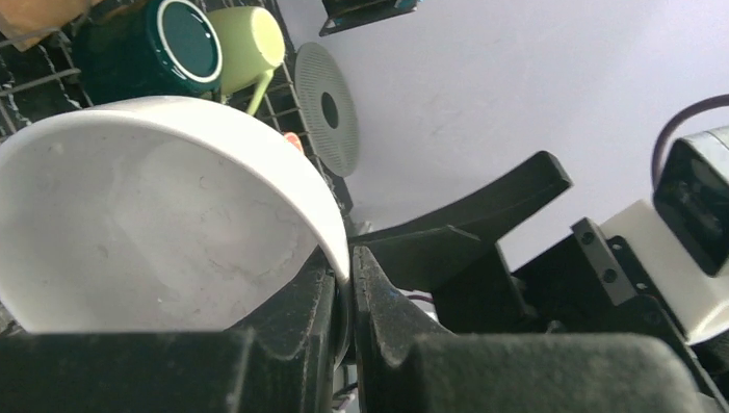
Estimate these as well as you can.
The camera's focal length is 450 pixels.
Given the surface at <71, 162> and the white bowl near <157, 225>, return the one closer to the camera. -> the surface at <71, 162>
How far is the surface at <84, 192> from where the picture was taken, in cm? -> around 13.2 cm
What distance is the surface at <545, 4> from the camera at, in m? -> around 0.630 m
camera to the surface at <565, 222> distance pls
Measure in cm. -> around 76.3 cm
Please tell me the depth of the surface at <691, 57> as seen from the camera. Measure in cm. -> around 61.3 cm
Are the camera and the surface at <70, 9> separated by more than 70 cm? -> nope
